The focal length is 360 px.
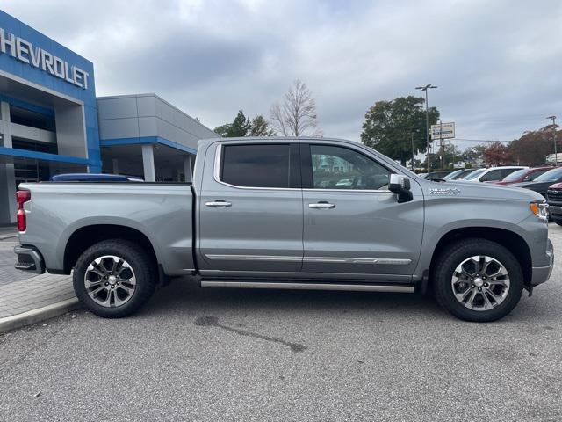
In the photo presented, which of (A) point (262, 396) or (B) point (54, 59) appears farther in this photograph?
(B) point (54, 59)

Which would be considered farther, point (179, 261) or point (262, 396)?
point (179, 261)

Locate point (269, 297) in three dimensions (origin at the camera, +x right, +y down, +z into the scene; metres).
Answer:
(-0.15, 1.11, 4.61)

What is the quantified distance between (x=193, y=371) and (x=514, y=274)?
3224mm

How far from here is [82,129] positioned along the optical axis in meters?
18.3

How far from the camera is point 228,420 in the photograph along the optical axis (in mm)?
2309

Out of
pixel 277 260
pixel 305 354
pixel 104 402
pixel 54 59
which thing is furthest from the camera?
pixel 54 59

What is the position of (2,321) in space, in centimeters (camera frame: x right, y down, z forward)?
(-289, 114, 371)

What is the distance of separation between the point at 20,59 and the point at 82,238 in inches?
568

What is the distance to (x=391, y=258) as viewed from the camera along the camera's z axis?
373cm

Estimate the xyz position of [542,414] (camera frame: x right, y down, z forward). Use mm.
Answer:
(1684, 1310, 2307)

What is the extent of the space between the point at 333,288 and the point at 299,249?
546 mm

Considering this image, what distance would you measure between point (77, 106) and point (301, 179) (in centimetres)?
1839

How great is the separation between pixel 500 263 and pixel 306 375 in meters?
2.32

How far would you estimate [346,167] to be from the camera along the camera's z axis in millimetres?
3949

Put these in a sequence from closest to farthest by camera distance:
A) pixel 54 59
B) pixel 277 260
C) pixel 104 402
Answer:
pixel 104 402
pixel 277 260
pixel 54 59

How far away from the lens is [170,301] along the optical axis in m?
4.55

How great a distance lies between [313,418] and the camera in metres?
2.31

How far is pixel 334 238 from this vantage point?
3.77 metres

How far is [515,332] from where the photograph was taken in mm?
3496

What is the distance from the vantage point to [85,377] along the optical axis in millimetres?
2828

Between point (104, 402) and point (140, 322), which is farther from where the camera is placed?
point (140, 322)

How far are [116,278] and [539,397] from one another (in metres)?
3.94
